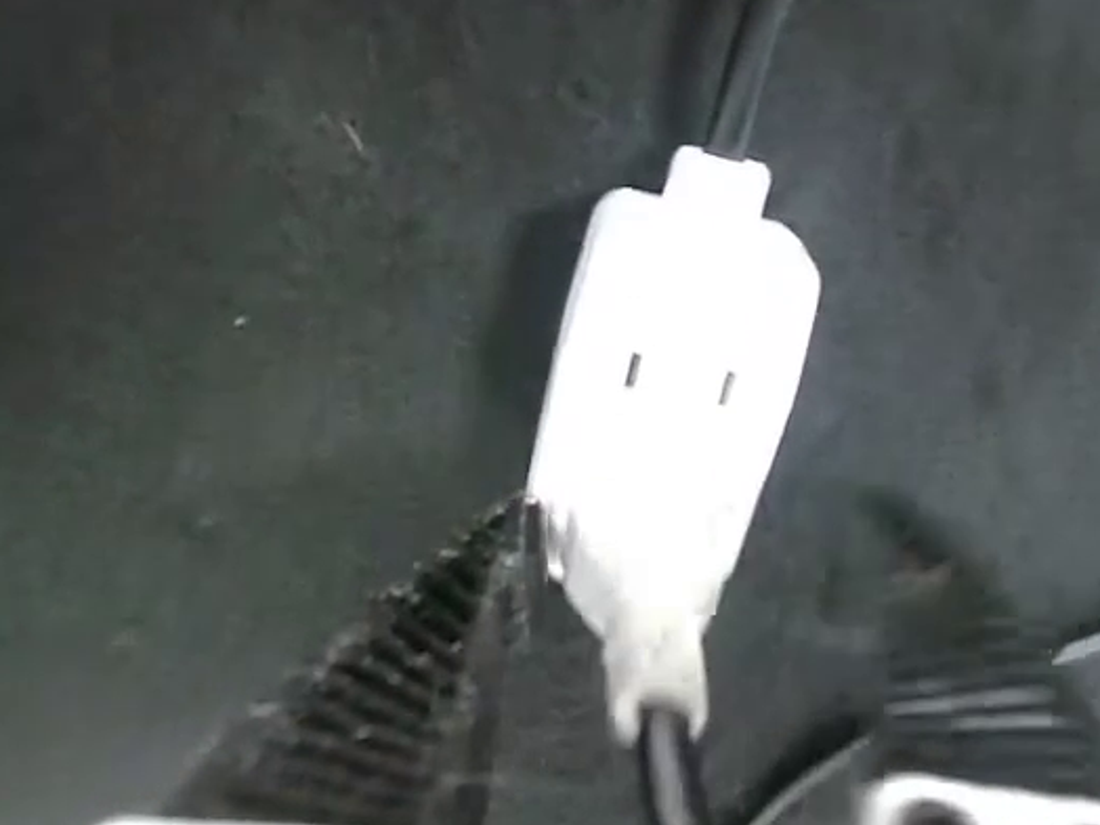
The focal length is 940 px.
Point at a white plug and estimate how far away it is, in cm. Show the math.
Location: (693, 297)
Edge pixels: (543, 414), (767, 470)
Span in the image = √((767 − 543)² + (470 − 414)²) = 231 px
Real span ≈ 3.0 cm
Depth = focal length × real span / span in the image = 940 × 3.0 / 231 = 12.2 cm
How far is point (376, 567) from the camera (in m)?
0.149
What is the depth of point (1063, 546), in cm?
15.9
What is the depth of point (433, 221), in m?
0.124
